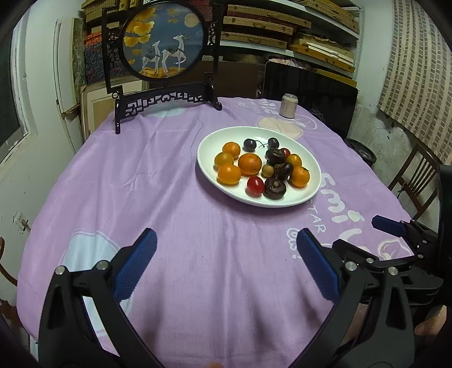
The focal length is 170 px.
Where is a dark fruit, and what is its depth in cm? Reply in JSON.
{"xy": [275, 188], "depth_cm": 28.4}
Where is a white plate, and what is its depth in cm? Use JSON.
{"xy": [211, 146], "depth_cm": 36.6}
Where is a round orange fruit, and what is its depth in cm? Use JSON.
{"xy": [300, 175], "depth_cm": 30.1}
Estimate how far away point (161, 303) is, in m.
0.154
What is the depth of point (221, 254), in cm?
21.6
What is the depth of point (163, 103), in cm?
55.9
